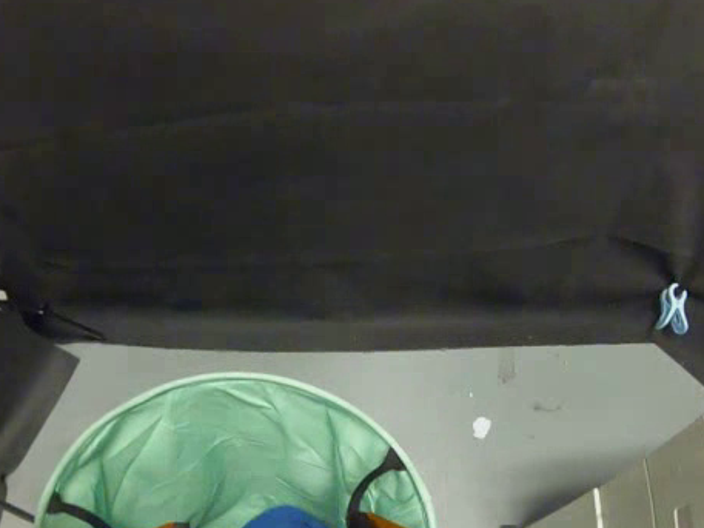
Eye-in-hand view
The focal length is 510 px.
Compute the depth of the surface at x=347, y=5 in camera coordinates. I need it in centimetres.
54.0 centimetres
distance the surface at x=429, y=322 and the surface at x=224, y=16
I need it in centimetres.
78.5 centimetres
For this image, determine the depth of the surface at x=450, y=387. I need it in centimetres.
104.7 centimetres
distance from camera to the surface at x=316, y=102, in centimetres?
63.9 centimetres
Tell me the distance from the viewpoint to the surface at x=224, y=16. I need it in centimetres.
51.8 centimetres
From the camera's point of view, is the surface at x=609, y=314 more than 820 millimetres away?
Yep
